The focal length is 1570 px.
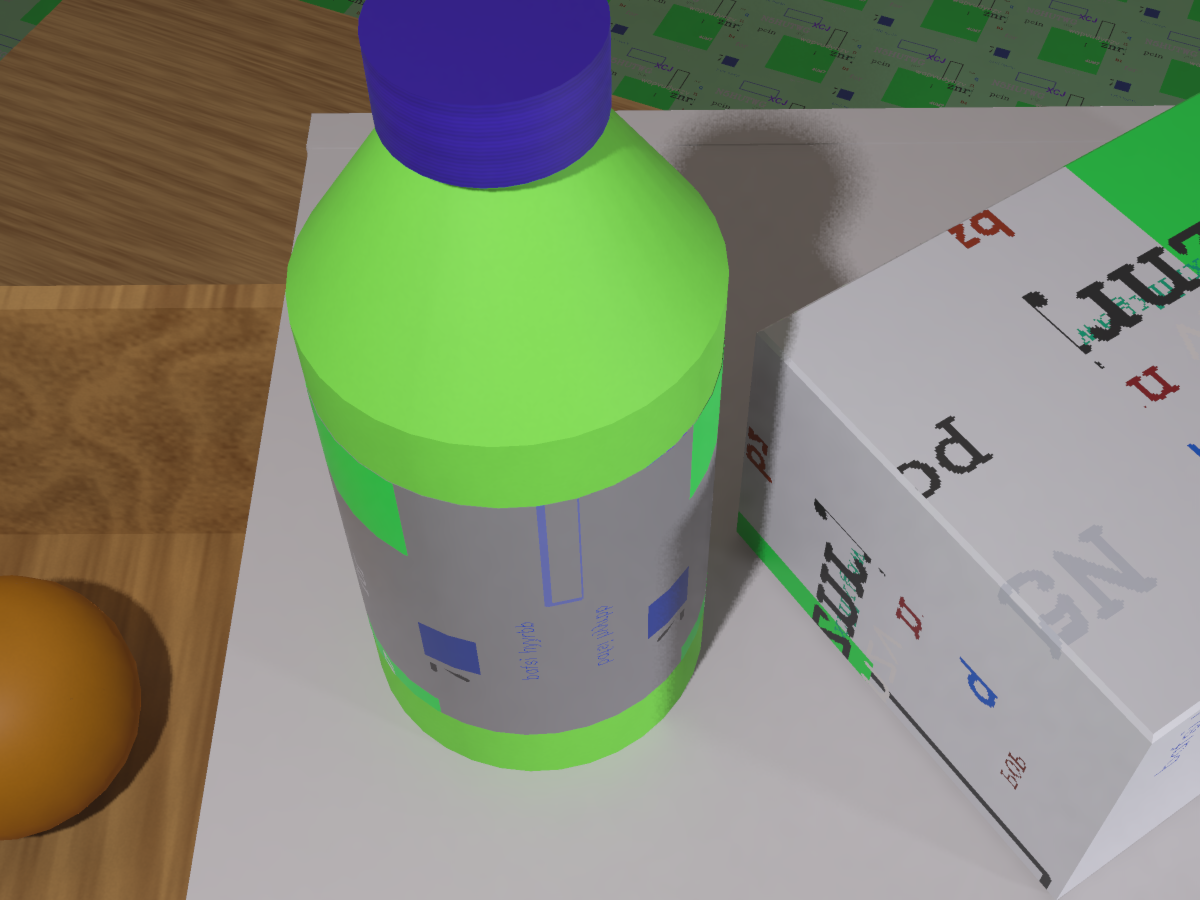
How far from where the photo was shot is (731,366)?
0.337 meters

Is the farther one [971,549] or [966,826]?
[966,826]

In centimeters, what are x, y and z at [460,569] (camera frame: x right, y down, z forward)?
(-2.0, 1.7, 22.9)

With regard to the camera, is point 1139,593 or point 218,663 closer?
point 1139,593

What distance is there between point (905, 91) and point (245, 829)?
176.6cm

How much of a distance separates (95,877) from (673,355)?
0.289m

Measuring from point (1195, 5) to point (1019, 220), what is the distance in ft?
6.328

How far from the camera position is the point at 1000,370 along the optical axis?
256 millimetres

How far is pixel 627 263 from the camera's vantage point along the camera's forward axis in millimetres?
201

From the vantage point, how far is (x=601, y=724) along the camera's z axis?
0.273 m

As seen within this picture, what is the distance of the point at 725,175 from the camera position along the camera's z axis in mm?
372

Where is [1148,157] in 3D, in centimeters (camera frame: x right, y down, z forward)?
(9.9, -5.3, 28.4)

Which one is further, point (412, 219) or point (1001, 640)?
point (1001, 640)

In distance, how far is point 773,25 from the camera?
199.0 centimetres

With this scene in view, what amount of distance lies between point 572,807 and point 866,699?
5.8 centimetres

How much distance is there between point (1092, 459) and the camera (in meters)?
0.245

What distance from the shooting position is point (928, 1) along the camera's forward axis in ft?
6.606

